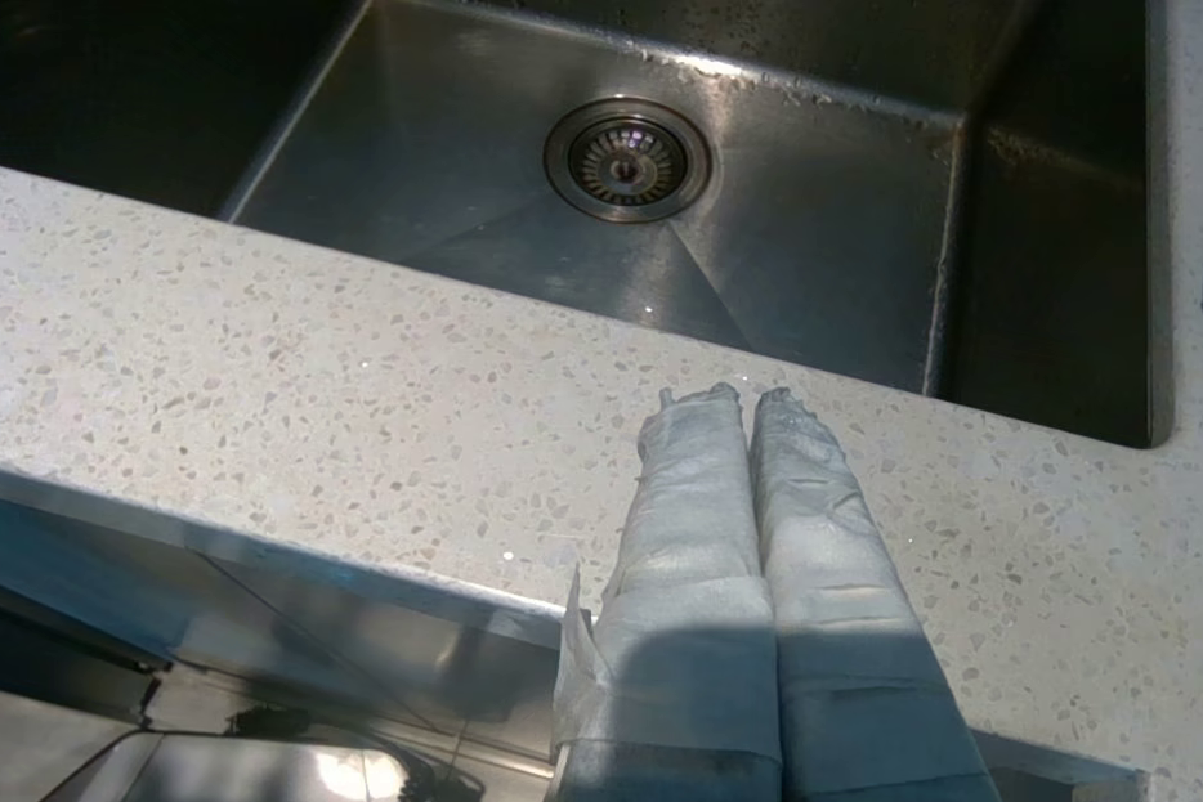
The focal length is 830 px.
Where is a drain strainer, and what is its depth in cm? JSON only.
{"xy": [626, 156], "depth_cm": 61.9}
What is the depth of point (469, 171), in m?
0.601
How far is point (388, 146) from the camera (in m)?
0.607
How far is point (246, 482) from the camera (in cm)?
24.1
